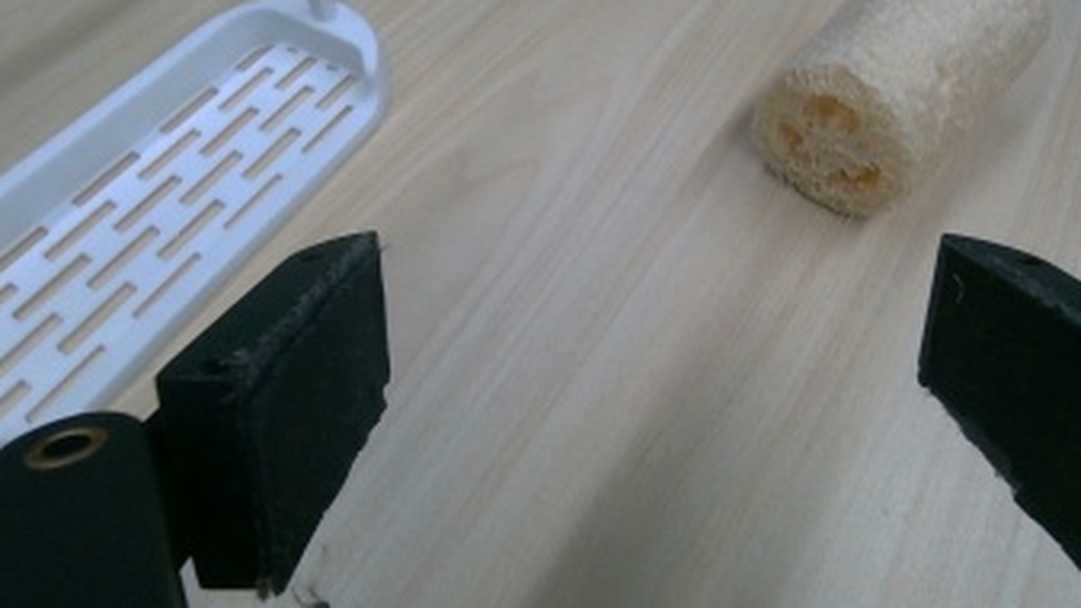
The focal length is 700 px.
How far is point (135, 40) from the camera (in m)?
0.241
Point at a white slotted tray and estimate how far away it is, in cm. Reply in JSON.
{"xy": [68, 267], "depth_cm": 18.9}
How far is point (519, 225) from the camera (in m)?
0.200
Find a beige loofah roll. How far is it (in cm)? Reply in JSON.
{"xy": [925, 43], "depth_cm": 17.4}
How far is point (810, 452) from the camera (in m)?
0.165
